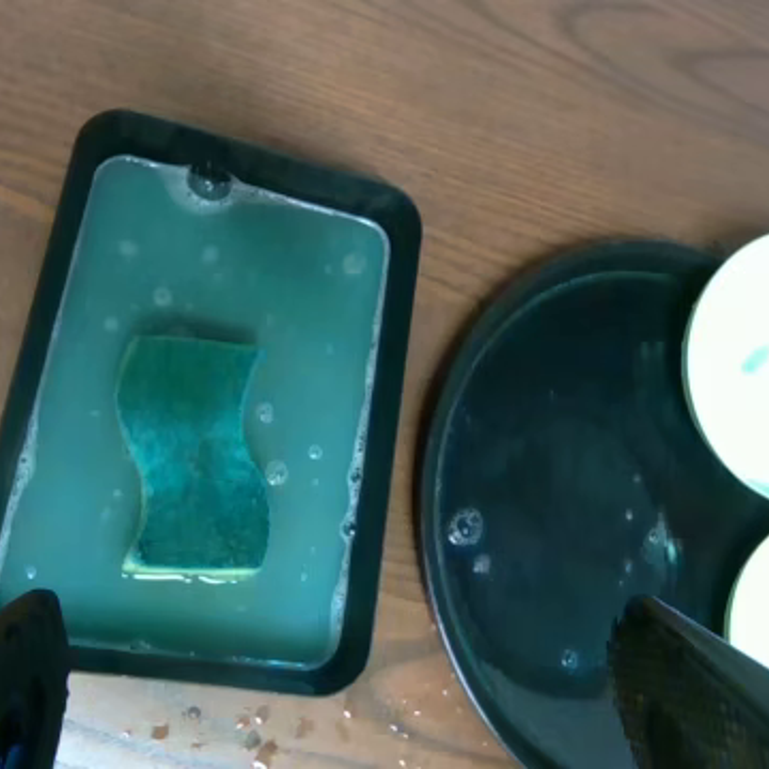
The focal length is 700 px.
required jaw opening for the green wavy-edged sponge = 6 cm
the green wavy-edged sponge camera range = 34 cm
the green wavy-edged sponge actual length = 12 cm
